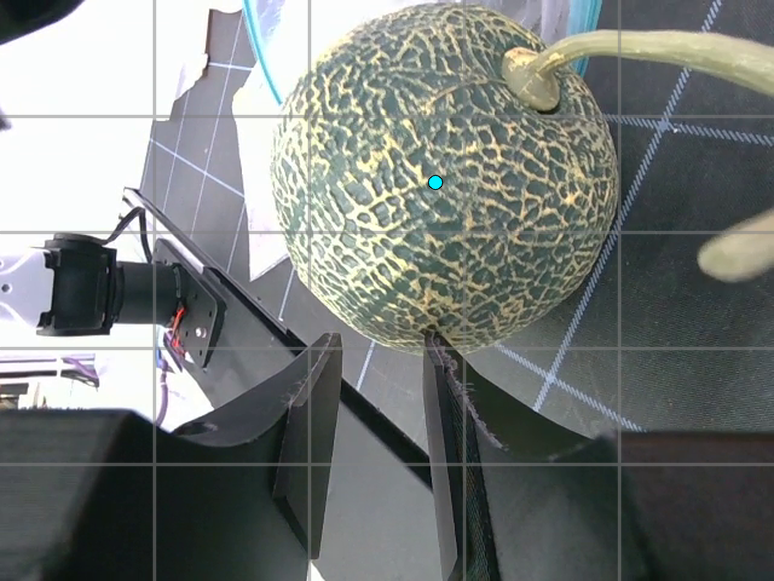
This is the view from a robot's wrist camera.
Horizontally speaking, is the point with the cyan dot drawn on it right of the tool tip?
Yes

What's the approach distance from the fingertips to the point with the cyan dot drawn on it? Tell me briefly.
Estimated 18 millimeters.

